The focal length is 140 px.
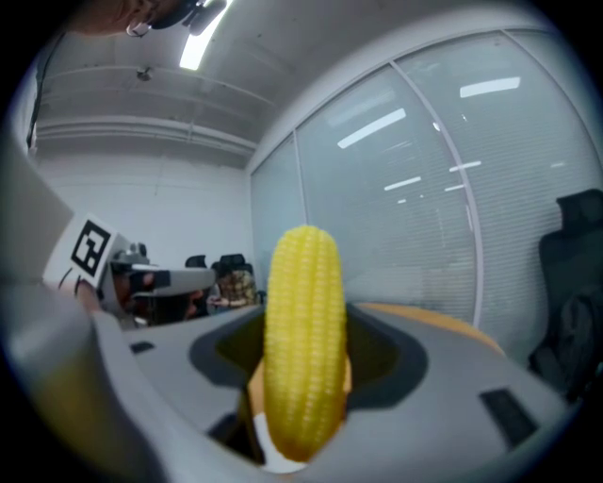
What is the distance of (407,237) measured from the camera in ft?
2.124

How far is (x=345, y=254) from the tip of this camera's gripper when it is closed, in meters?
0.873

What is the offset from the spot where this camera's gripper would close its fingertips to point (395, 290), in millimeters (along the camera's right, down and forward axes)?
(516, 231, 586)

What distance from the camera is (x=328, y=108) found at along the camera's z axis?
95.7cm

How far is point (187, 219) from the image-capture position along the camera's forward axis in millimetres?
1568

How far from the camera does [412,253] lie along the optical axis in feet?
2.071

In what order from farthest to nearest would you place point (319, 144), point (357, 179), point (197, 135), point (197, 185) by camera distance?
1. point (197, 185)
2. point (197, 135)
3. point (319, 144)
4. point (357, 179)

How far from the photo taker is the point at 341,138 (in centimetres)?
89.8

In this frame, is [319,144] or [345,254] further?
[319,144]

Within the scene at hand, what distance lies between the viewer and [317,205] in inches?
43.28

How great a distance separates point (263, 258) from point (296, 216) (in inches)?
32.16

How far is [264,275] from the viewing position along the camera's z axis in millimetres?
1788

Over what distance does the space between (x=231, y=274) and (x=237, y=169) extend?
1834 mm

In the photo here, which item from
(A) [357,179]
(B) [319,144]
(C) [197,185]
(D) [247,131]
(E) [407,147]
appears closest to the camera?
(E) [407,147]

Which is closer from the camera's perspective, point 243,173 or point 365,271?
point 365,271

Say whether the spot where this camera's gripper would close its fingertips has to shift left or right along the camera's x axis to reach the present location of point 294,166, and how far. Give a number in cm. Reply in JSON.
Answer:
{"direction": "left", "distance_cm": 8.9}

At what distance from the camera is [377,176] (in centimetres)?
74.7

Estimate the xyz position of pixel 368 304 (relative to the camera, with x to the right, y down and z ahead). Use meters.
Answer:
(0.388, 0.390, 0.770)

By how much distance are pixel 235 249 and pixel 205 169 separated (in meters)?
1.347

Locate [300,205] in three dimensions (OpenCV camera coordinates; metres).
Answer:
(-0.038, -0.306, 1.246)

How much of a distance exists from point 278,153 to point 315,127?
1.875 ft

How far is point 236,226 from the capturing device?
6.518 ft

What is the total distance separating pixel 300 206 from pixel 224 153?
1.966m

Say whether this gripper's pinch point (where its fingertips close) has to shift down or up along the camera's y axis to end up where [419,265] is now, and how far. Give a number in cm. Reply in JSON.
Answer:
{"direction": "down", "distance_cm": 8.0}

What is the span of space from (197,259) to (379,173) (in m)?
1.941

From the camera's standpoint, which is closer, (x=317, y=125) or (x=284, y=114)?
(x=317, y=125)

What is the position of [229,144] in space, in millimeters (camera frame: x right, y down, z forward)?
(-1090, -1377, 1703)
